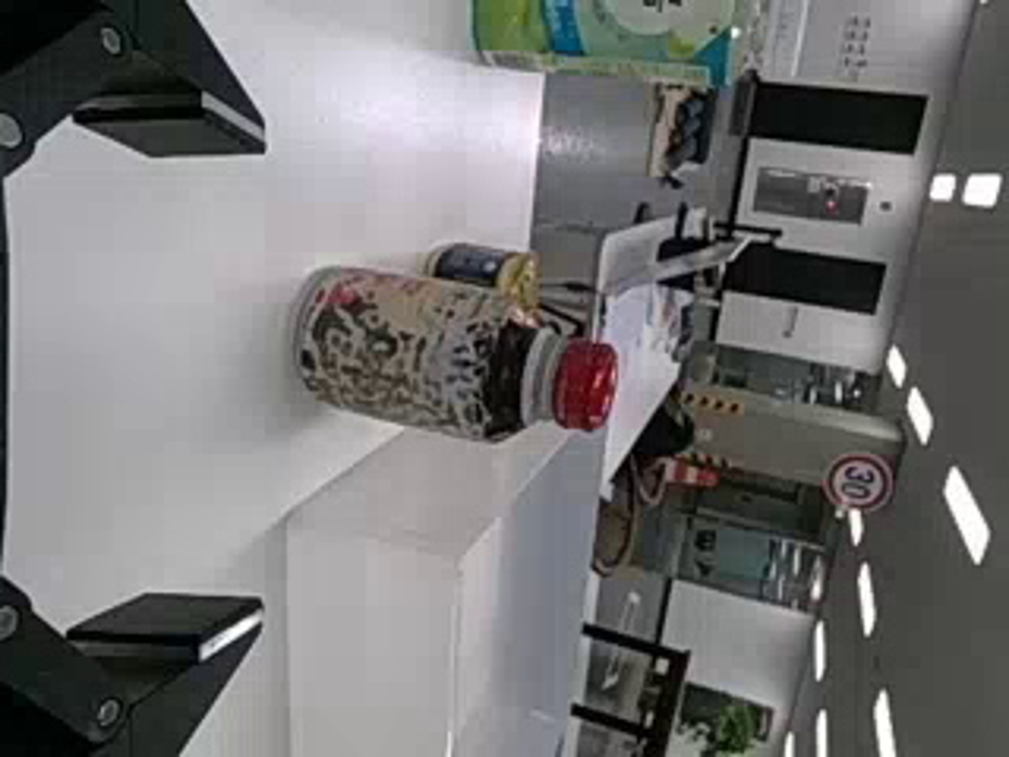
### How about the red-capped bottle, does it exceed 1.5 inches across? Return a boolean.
true

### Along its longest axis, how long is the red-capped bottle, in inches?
5.2

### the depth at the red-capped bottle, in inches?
10.5

